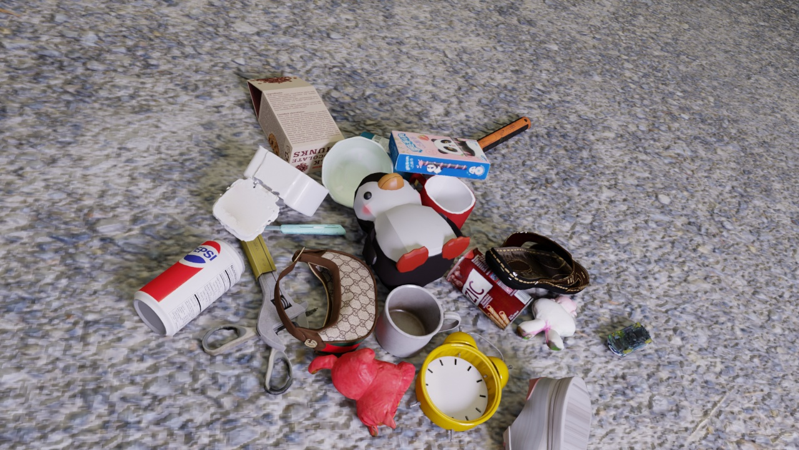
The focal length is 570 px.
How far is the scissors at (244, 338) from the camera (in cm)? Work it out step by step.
Edges: (203, 336), (305, 319)
Physical size across the line of sight ~ 13.9 cm
Size in the image = sqrt((305 - 203)**2 + (336 - 319)**2) = 103 px
Depth = focal length * physical size / size in the image = 570 * 13.9 / 103 = 76.9 cm
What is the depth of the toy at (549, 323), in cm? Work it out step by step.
Edges: (517, 328), (575, 327)
Physical size across the line of sight ~ 9.4 cm
Size in the image = sqrt((575 - 517)**2 + (328 - 327)**2) = 58 px
Depth = focal length * physical size / size in the image = 570 * 9.4 / 58 = 92.4 cm
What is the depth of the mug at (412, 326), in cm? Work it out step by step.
Edges: (393, 289), (447, 331)
Physical size across the line of sight ~ 9.7 cm
Size in the image = sqrt((447 - 393)**2 + (331 - 289)**2) = 68 px
Depth = focal length * physical size / size in the image = 570 * 9.7 / 68 = 81.3 cm
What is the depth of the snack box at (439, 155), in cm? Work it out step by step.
Edges: (390, 151), (489, 160)
Physical size across the line of sight ~ 16.4 cm
Size in the image = sqrt((489 - 390)**2 + (160 - 151)**2) = 99 px
Depth = focal length * physical size / size in the image = 570 * 16.4 / 99 = 94.4 cm
